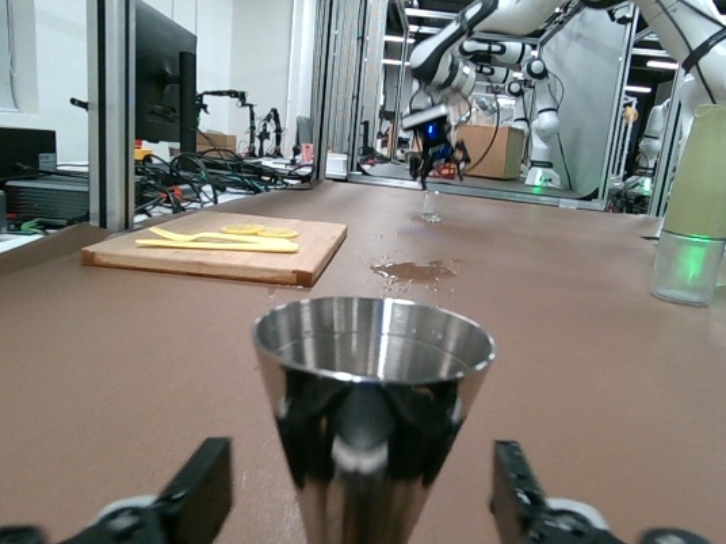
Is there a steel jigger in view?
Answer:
Yes.
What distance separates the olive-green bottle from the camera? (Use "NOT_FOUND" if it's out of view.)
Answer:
0.580 m.
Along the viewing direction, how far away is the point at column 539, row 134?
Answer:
2.870 m.
